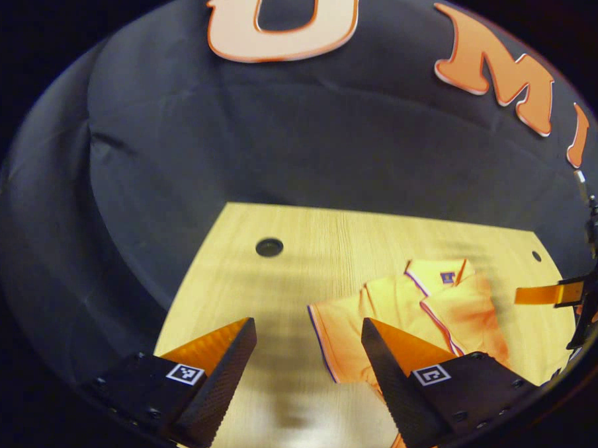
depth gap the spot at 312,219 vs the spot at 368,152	3.6 in
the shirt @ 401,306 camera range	11.8 in
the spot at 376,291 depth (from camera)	12.9 in
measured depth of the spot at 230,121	15.6 in
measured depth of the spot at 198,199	19.9 in
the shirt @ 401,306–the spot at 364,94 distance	16.9 in
